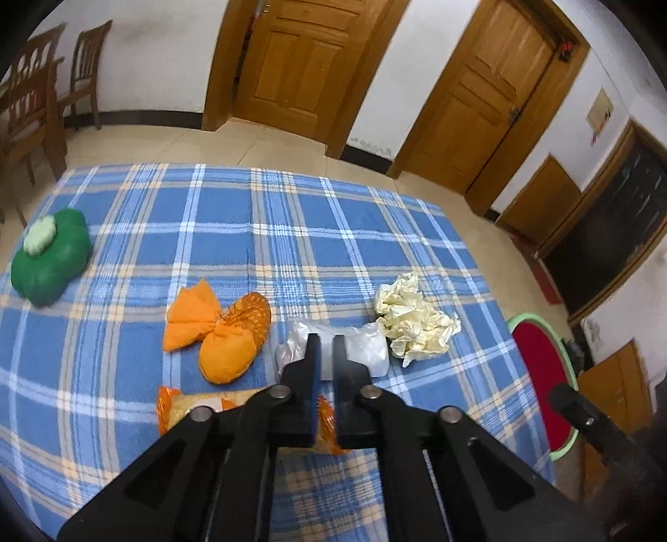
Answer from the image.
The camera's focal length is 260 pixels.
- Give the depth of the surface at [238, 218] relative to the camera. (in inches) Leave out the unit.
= 8.7
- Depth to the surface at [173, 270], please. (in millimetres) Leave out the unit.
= 168
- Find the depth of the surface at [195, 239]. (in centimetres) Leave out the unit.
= 19.2
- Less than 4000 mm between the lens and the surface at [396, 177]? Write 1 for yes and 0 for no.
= 1
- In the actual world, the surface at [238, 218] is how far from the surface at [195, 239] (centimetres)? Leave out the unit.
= 4.6
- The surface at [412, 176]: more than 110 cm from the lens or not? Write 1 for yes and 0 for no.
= 1
